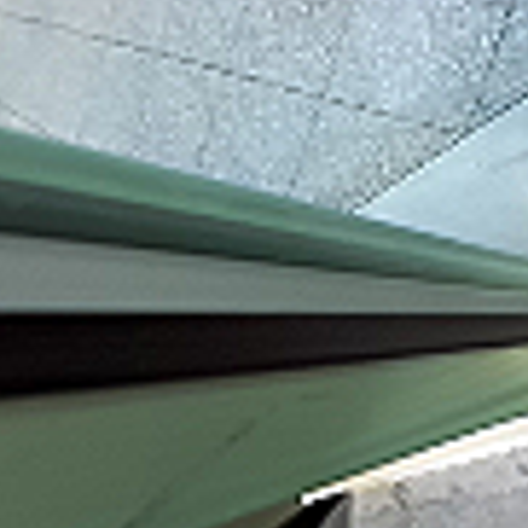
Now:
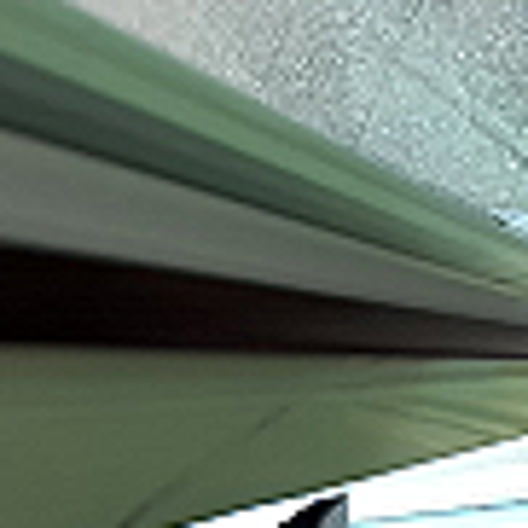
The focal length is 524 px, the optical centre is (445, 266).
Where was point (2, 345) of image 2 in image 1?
on the gripper
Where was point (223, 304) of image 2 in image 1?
moved
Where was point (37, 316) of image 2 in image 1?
on the gripper
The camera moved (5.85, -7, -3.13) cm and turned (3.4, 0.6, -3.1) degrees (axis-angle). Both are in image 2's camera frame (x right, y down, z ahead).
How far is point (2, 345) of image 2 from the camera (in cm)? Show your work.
In image 1: it moves with the camera, so can't triangulate
Estimated depth ≈ 9.3 cm
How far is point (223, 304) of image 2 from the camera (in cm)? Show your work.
In image 1: it moved, so can't triangulate
Estimated depth ≈ 12.7 cm
